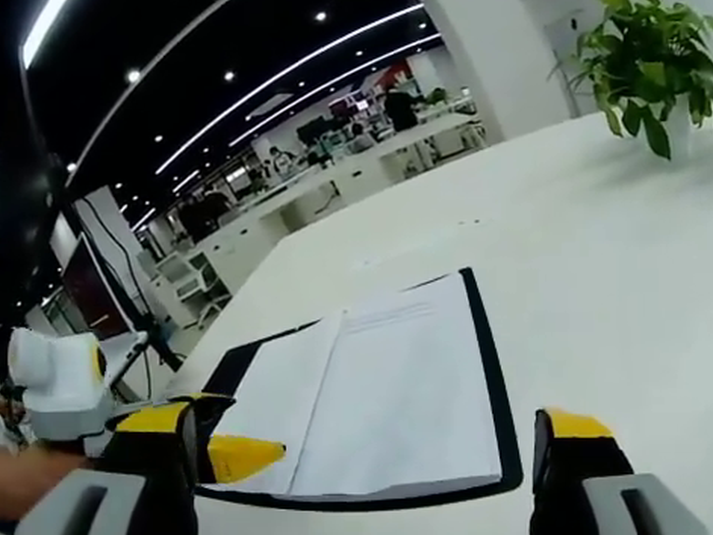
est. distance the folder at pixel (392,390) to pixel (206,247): 314.5 centimetres
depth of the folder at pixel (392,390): 30.0 centimetres
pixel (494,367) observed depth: 27.1 centimetres
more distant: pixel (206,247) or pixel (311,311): pixel (206,247)
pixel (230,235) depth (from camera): 289.5 centimetres
